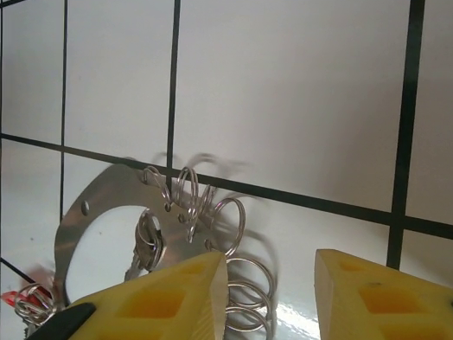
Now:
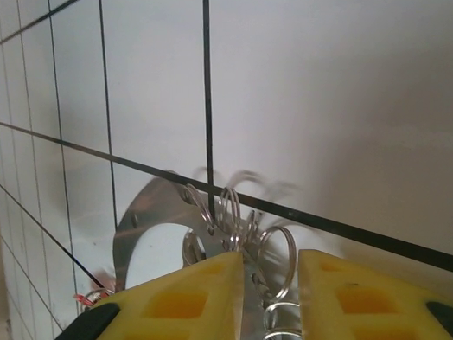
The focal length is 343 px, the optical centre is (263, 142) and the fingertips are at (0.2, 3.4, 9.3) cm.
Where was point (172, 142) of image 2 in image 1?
[133, 131]
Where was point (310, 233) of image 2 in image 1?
[257, 201]
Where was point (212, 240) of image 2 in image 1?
[168, 216]
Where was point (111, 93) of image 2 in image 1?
[70, 86]
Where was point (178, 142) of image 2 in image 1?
[139, 131]
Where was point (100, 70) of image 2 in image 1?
[59, 64]
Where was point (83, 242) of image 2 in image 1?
[17, 240]
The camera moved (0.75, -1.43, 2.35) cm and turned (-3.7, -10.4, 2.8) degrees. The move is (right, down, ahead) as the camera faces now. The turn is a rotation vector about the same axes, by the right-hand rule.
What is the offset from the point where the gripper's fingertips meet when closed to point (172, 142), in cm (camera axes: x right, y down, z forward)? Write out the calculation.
Match in image 1: (133, 131)
Lens distortion: small
Corrected for the turn = (133, 131) rotated by (3.7, 10.4, -2.8) degrees = (199, 114)
Parallax in y = 114 − 142 = -28 px
Pixels from centre = 114 − 142 = -28 px
Depth = (focal length × move down − pixels from centre × move ahead) / parallax = (343 × (-1.43) − (-28) × 2.35) / (-28) = (-490.49 − (-65.8)) / (-28) = -424.69 / (-28) = 15.2 cm
Right of the camera = (x − centre x) × depth / focal length = (172 − 263) × 15.2 / 343 = -4.0 cm
Down from the camera = (y − centre y) × depth / focal length = (142 − 142) × 15.2 / 343 = 0.0 cm
Offset = (right, down, depth) − fingertips = (-4.0, 0.0, 15.2) − (0.2, 3.4, 9.3) = (-4.2, -3.4, 5.9) cm
Is that point where the fingertips would close? no
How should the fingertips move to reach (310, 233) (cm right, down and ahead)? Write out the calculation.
Match in image 1: (257, 201)
Lens distortion: small
Corrected for the turn = (257, 201) rotated by (3.7, 10.4, -2.8) degrees = (322, 178)
Parallax in y = 178 − 233 = -55 px
Pixels from centre = 178 − 142 = 36 px
Depth = (focal length × move down − pixels from centre × move ahead) / parallax = (343 × (-1.43) − 36 × 2.35) / (-55) = (-490.49 − 84.6) / (-55) = -575.09 / (-55) = 10.5 cm
Right of the camera = (x − centre x) × depth / focal length = (310 − 263) × 10.5 / 343 = 1.4 cm
Down from the camera = (y − centre y) × depth / focal length = (233 − 142) × 10.5 / 343 = 2.8 cm
Offset = (right, down, depth) − fingertips = (1.4, 2.8, 10.5) − (0.2, 3.4, 9.3) = (1.2, -0.6, 1.2) cm
Is that point where the fingertips would close? maybe
